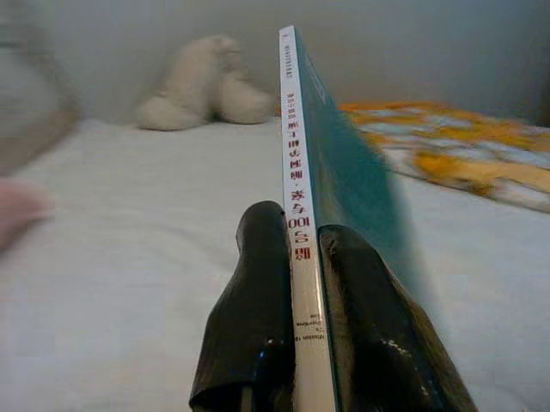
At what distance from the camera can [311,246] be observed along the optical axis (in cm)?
8.7

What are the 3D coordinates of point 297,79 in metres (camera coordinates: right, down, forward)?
(0.008, -0.045, 0.128)

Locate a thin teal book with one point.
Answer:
(332,162)

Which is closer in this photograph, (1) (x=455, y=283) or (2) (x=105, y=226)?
(1) (x=455, y=283)

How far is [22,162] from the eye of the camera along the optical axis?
846mm

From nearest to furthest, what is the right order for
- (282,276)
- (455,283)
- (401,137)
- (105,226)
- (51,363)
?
(282,276) → (51,363) → (455,283) → (105,226) → (401,137)

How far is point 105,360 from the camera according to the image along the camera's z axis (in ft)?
1.048

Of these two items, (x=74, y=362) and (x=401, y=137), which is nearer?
(x=74, y=362)

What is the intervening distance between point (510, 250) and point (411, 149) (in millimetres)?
518

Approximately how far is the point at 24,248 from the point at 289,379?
543 mm

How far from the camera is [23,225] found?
524mm

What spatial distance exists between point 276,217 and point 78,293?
39.3cm

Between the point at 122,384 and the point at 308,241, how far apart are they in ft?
0.968

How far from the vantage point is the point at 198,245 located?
0.506m

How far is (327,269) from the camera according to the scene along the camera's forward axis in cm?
8.0

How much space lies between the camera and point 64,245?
49.0 centimetres

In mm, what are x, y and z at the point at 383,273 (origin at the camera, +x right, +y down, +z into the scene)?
(22, 14, 71)

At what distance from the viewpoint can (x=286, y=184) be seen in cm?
10.2
